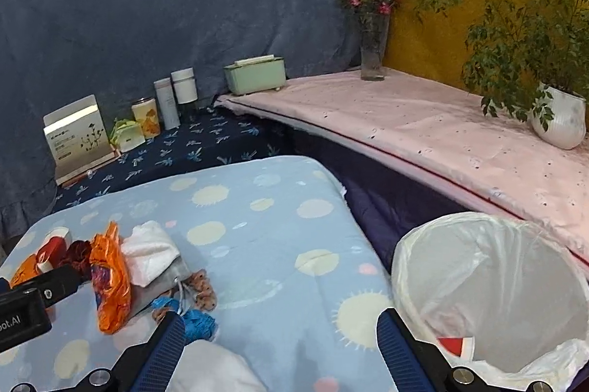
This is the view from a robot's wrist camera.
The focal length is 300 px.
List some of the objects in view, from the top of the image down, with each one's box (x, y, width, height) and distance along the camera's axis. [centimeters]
- glass vase: [359, 14, 30, 67]; 91.0 cm
- green box: [224, 58, 63, 38]; 91.1 cm
- metal can: [131, 98, 30, 41]; 88.8 cm
- orange plastic bag: [89, 221, 42, 113]; 27.3 cm
- white cloth: [121, 221, 59, 66]; 30.0 cm
- blue scrunchie: [149, 296, 68, 48]; 25.6 cm

